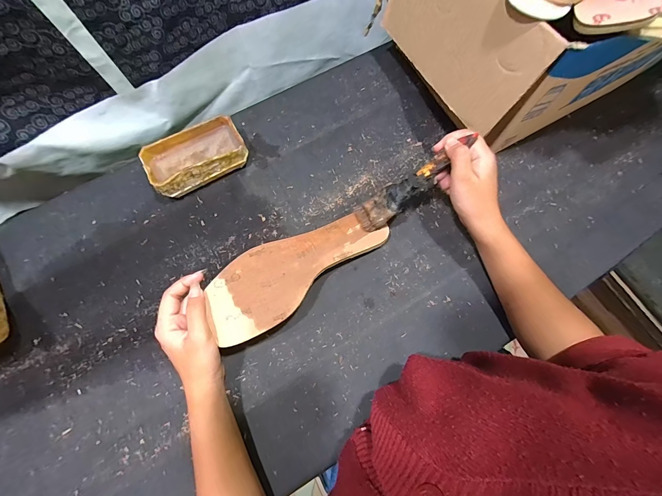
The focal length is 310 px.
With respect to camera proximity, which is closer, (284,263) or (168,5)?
(284,263)

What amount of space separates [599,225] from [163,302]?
0.55 m

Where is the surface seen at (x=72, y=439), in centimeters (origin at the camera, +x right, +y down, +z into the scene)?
(-28.6, 21.3, 34.1)

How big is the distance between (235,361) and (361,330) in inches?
6.03

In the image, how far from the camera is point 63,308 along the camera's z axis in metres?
0.41

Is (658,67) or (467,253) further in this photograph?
(658,67)

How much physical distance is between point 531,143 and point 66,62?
69.0 cm

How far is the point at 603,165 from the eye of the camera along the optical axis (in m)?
0.44

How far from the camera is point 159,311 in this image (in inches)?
12.23

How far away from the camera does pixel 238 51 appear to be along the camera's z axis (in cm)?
61.6

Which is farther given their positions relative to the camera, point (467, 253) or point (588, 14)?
point (467, 253)

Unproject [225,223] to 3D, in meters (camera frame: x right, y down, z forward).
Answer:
(-0.150, -0.035, 0.439)

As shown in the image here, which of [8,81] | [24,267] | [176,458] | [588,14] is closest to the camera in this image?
[588,14]

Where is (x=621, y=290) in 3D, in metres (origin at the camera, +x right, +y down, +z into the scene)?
(0.636, 0.092, 0.675)

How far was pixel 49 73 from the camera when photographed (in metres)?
0.46

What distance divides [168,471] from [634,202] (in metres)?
0.67

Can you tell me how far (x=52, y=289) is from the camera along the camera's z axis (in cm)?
40.0

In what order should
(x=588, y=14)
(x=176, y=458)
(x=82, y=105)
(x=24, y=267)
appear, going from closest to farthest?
1. (x=588, y=14)
2. (x=176, y=458)
3. (x=24, y=267)
4. (x=82, y=105)

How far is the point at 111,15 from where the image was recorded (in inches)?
17.12

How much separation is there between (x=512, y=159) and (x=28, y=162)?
774 millimetres

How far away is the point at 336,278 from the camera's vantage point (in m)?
0.39

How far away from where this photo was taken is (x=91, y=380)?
361 mm

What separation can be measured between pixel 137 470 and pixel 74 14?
1.876ft
